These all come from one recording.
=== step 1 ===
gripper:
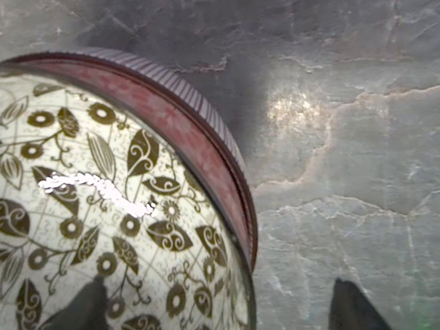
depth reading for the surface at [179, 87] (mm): 112
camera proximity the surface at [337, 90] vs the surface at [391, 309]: surface at [337, 90]
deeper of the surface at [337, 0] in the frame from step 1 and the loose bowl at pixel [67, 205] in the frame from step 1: loose bowl at pixel [67, 205] in the frame from step 1
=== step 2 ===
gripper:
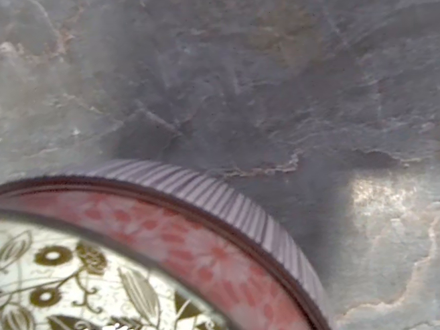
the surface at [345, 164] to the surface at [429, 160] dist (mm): 27
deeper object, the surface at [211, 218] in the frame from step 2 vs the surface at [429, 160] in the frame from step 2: surface at [429, 160] in the frame from step 2
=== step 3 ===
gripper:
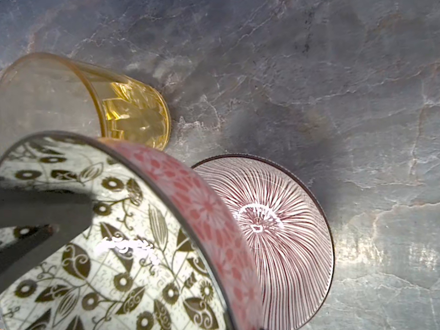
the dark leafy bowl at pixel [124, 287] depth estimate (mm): 160
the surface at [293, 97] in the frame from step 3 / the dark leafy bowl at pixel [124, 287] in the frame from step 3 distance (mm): 157
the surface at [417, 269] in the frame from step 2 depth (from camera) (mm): 147
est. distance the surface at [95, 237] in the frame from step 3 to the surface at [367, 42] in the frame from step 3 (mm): 194
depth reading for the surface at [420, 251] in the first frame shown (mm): 191
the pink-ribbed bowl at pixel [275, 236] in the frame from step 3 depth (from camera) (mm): 214
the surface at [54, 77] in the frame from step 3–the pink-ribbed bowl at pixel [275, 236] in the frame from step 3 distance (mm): 159
